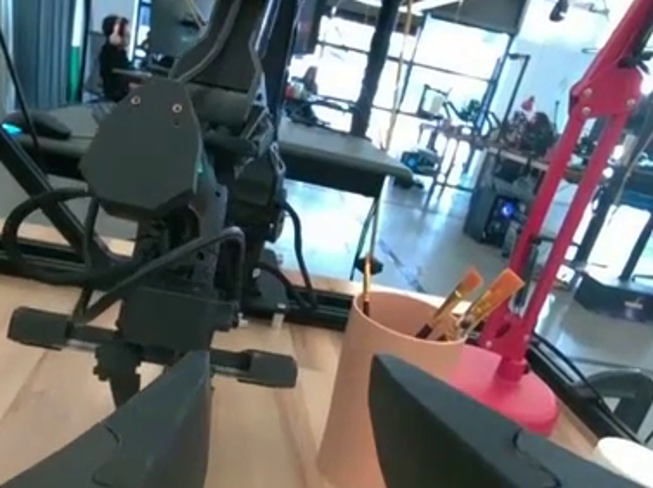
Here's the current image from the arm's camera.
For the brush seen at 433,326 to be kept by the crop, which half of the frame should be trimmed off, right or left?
Left

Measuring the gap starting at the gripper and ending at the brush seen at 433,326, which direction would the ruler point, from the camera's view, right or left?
Right

